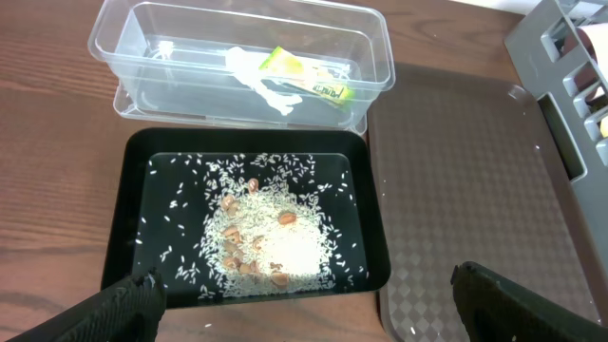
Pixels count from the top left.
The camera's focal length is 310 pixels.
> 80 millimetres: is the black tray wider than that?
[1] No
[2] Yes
2
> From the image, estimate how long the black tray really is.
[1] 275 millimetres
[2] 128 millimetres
1
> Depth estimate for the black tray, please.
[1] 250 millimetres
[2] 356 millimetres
2
